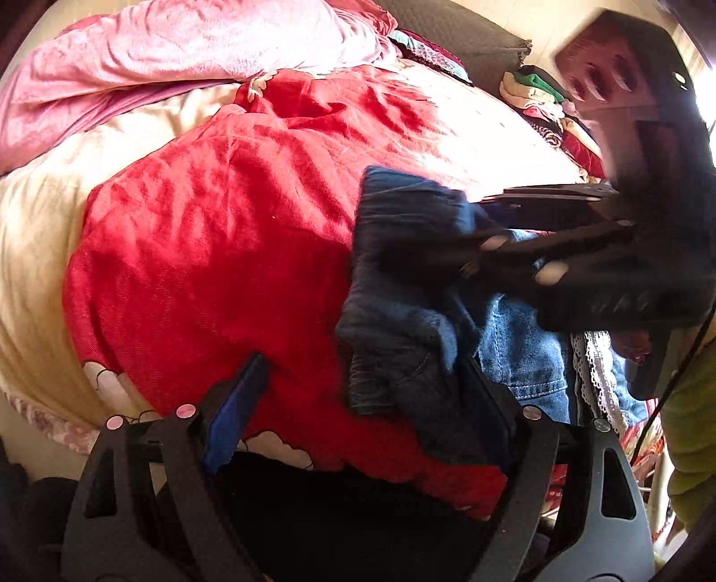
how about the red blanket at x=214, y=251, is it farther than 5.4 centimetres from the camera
yes

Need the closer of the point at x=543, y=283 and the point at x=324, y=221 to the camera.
point at x=543, y=283

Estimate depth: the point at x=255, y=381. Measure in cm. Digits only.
9.5

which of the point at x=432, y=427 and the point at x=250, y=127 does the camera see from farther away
point at x=250, y=127

